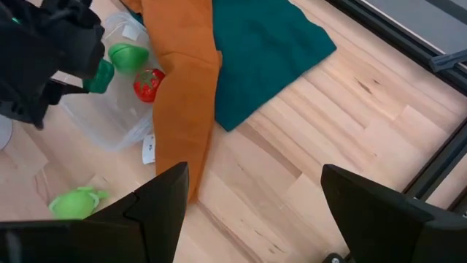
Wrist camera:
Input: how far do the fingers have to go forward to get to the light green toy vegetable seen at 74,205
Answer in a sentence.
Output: In the pointing direction, the distance still to close between the jaws and the light green toy vegetable seen at 74,205 is 185 millimetres.
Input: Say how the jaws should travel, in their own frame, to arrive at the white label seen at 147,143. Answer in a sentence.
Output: The fingertips will meet the white label seen at 147,143 after a gripper-frame move of 147 millimetres to the left, 94 millimetres down and 257 millimetres forward.
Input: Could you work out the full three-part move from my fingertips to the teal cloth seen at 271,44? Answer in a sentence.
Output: From the current fingertip position, the teal cloth seen at 271,44 is reached by moving 57 millimetres to the right, 56 millimetres up and 326 millimetres forward.
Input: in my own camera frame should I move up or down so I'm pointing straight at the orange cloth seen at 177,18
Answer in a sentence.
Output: For pointing at the orange cloth seen at 177,18, the required shift in the wrist image is up.
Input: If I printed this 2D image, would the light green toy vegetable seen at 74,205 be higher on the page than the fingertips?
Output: No.
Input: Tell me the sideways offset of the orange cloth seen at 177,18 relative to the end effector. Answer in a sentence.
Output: Relative to the jaws, the side-to-side position of the orange cloth seen at 177,18 is 99 millimetres to the left.
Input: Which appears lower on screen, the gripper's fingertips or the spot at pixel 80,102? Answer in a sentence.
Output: The gripper's fingertips are lower in the photo.
